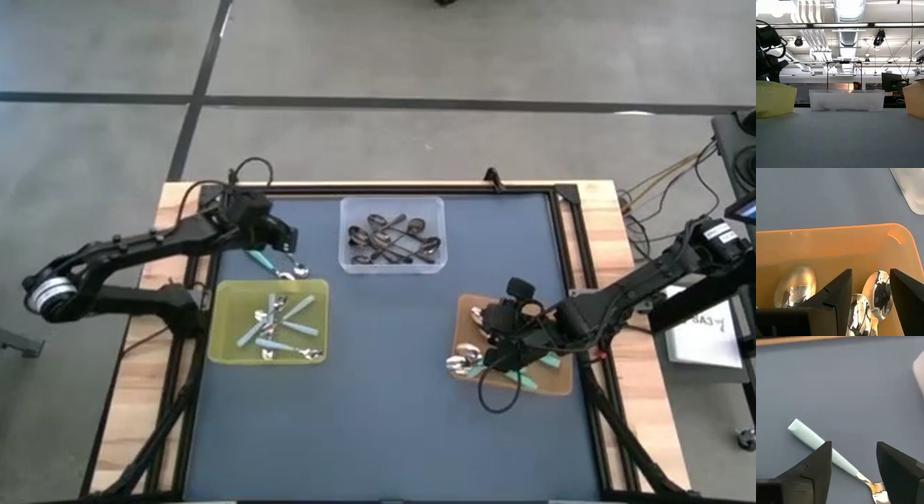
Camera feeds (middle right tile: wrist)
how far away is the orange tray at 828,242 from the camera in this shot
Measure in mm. 155 millimetres
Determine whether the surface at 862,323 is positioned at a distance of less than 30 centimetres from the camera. yep
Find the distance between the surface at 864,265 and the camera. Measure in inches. 7.4 inches
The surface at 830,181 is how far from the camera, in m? 0.235 metres
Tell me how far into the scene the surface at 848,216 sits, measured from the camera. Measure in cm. 21.8 centimetres
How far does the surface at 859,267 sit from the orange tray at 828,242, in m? 0.057 metres
